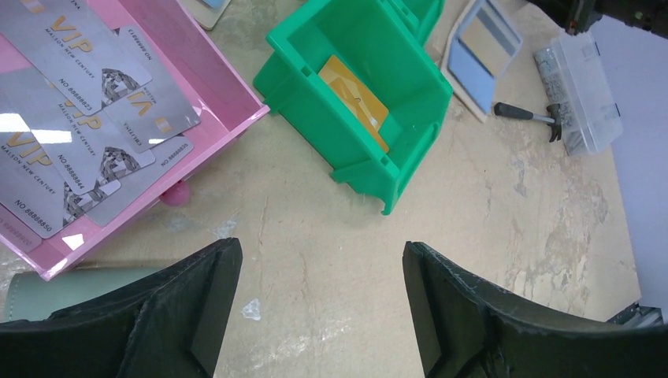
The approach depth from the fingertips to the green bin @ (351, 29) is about 248 mm.
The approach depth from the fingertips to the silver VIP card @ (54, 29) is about 152 mm.
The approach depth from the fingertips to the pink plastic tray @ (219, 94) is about 138 mm.
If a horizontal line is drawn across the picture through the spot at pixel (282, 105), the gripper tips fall below it.
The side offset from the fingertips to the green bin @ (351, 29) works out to 20 mm right.
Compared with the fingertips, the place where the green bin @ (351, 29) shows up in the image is higher.
